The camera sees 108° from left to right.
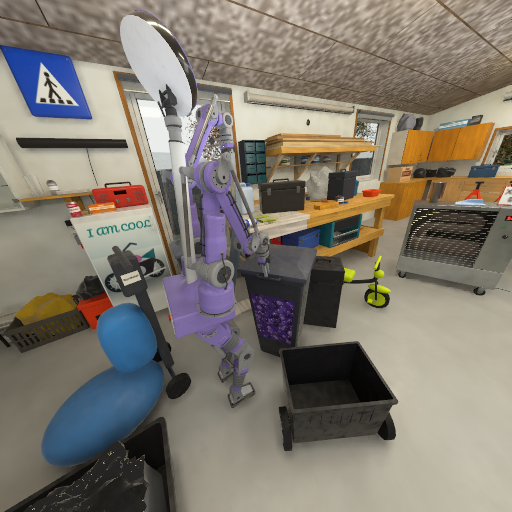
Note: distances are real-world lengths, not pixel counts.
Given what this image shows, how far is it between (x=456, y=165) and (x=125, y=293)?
23.857 ft

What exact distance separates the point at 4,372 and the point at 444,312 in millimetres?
3956

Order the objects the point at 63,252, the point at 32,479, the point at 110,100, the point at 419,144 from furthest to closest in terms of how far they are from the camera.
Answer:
the point at 419,144 → the point at 63,252 → the point at 110,100 → the point at 32,479

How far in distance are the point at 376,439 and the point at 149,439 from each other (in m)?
1.18

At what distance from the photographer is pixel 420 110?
14.157 feet

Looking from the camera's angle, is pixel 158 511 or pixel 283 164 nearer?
pixel 158 511

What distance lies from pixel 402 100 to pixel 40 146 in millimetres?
5594

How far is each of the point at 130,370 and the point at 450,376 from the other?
2094 millimetres

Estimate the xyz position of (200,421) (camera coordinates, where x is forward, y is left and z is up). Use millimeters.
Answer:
(1132, 342, -1019)

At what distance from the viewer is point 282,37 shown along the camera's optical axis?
1.75 m

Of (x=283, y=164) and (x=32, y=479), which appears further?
(x=283, y=164)

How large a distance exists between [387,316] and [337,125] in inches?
132.76

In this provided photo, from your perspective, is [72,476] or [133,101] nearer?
[72,476]

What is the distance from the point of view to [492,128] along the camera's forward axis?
402.9 centimetres

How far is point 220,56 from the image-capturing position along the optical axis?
72.63 inches

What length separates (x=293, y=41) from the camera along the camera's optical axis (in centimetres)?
181.4

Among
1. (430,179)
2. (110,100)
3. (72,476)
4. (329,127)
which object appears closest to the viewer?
(72,476)

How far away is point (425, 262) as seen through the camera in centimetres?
214.4

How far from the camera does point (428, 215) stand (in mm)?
2179

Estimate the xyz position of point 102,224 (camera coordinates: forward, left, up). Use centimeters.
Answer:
(154.6, 129.0, 26.5)

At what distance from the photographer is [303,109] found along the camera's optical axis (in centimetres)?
286.1

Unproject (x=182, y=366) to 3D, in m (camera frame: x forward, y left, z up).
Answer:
(1.469, 0.587, -0.882)

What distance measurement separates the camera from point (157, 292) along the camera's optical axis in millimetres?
1969
